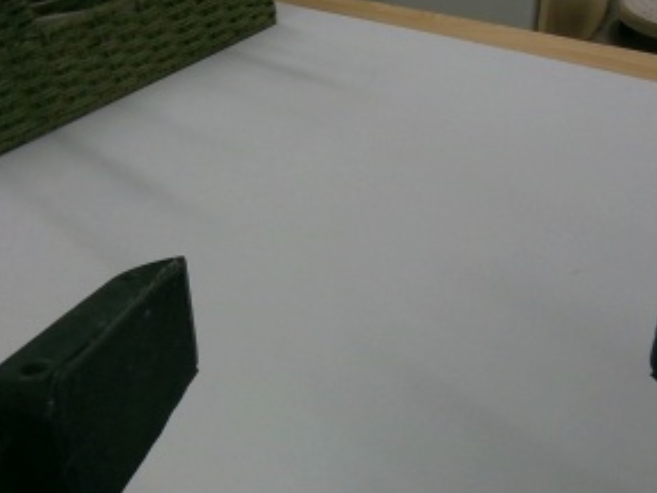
What is the depth value of the surface at <653, 60>? Round it. approx. 0.40 m
Guess how far the surface at <635, 482> is from the lens. Round it. approx. 0.17 m
Give an estimate of the distance between the surface at <646, 46> and the surface at <603, 3>. Round it. approx. 0.21 m
Say which is nearer to the lens: the surface at <131, 427> or the surface at <603, 3>. the surface at <131, 427>
Give the depth of the surface at <646, 46> relative to the camera. Round it. approx. 1.58 m
Estimate the camera's range to the surface at <85, 350>. Round it. approx. 0.07 m
In three-dimensional space, how far apart are the surface at <85, 350> and the surface at <653, 60>? Round it. approx. 0.49 m
Depth estimate for the surface at <142, 377>, please. Round it. approx. 0.08 m
